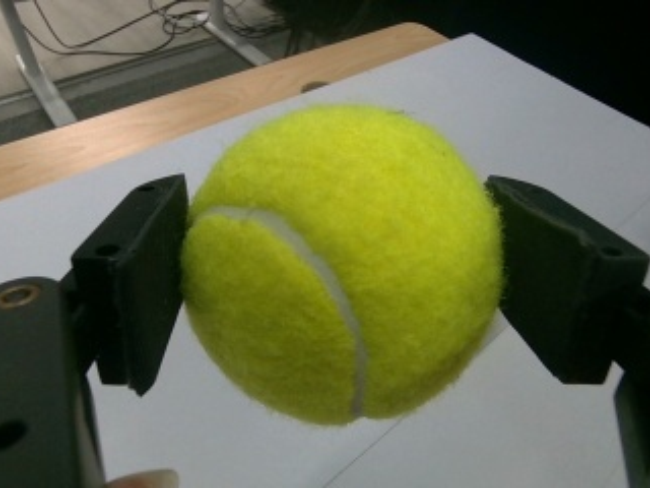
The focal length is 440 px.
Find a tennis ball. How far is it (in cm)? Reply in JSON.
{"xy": [340, 255], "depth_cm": 7.7}
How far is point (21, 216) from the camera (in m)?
0.330
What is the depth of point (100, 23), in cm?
202.1
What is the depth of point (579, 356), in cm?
8.3
